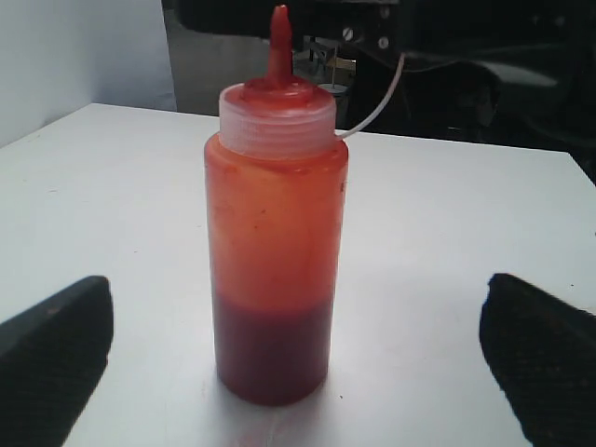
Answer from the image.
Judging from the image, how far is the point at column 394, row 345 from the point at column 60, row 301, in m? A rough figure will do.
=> 0.25 meters
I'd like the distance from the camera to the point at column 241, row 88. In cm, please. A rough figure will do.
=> 20 centimeters
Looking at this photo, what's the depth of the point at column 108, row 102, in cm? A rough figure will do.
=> 70 centimeters
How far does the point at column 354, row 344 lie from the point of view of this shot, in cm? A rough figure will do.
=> 30 centimeters
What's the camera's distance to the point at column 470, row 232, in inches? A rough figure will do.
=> 17 inches
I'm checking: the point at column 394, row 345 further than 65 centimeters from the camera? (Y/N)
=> N
